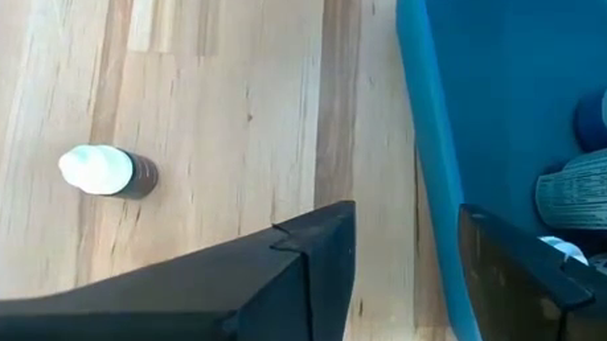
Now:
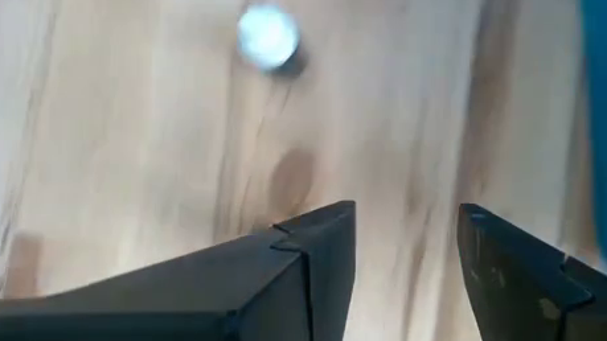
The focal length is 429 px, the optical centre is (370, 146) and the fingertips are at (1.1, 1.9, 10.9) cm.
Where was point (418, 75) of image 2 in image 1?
[268, 177]
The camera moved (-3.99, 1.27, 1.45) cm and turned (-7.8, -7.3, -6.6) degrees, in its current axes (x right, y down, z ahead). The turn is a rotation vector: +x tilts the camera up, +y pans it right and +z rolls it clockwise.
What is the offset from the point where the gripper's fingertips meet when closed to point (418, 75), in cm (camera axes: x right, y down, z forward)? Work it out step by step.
In image 1: (268, 177)
Lens distortion: small
Corrected for the turn = (268, 177) rotated by (7.8, 7.3, 6.6) degrees = (325, 110)
Shift in x = 325 - 418 = -93 px
Pixels from centre = 325 - 370 = -45 px
Depth = (focal length · move right - pixels from centre · move ahead) / shift = (429 · (-3.99) - (-45) · 1.45) / (-93) = (-1711.71 - (-65.25)) / (-93) = -1646.46 / (-93) = 17.7 cm
Right of the camera = (x - centre x) · depth / focal length = (418 - 370) · 17.7 / 429 = 2.0 cm
Down from the camera = (y - centre y) · depth / focal length = (75 - 146) · 17.7 / 429 = -2.9 cm
Offset = (right, down, depth) - fingertips = (2.0, -2.9, 17.7) - (1.1, 1.9, 10.9) = (0.9, -4.8, 6.8) cm
Between the fingers? no
